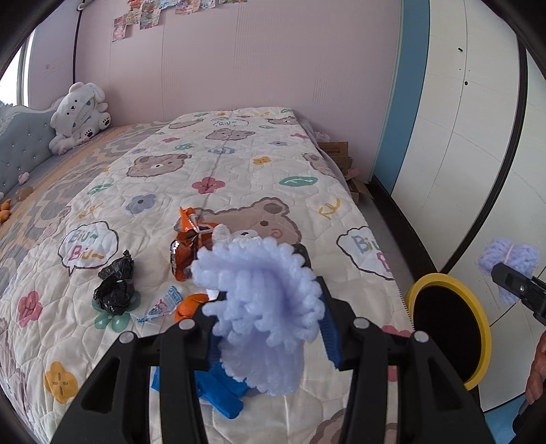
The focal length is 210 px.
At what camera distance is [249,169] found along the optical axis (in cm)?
58.7

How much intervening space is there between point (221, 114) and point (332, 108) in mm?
817

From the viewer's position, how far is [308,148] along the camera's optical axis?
0.771 m

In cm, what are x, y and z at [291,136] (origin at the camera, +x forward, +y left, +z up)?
(88.3, -8.5, 43.6)

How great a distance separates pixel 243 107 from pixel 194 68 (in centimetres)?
53.4

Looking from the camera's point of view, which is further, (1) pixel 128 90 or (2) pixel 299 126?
(1) pixel 128 90

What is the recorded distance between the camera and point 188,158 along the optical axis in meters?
0.643

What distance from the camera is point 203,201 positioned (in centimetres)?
44.4

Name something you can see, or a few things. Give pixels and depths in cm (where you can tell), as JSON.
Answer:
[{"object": "blue glove", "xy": [218, 393], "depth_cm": 15.3}, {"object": "yellow-rimmed bin", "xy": [450, 324]}, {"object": "bed", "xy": [239, 161], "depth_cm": 63.7}, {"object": "plush dog", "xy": [80, 114]}, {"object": "small printed packet", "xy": [164, 304], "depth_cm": 23.8}]

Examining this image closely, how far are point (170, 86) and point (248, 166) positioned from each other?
1360 millimetres

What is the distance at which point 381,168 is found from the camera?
149.3 centimetres

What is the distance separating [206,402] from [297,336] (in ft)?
0.557

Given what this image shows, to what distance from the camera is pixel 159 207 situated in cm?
41.8

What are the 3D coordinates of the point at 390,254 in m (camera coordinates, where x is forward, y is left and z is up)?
(1.177, -0.741, -0.141)

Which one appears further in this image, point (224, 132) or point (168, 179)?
point (224, 132)

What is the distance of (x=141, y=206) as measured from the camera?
418 millimetres

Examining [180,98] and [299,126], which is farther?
[180,98]

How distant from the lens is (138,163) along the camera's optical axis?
616 millimetres
